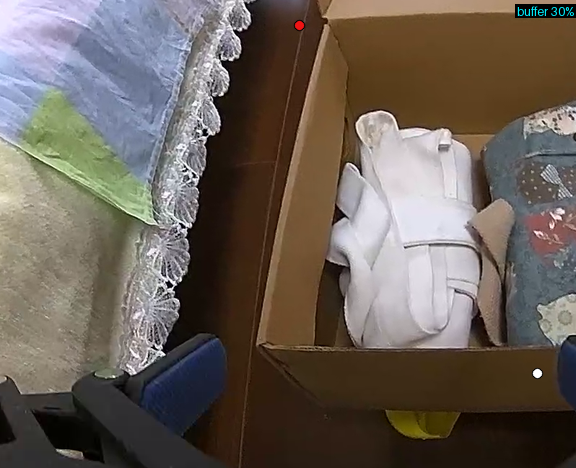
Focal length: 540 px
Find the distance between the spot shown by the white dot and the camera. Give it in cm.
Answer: roughly 21.3cm
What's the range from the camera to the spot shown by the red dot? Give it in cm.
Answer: roughly 72.1cm
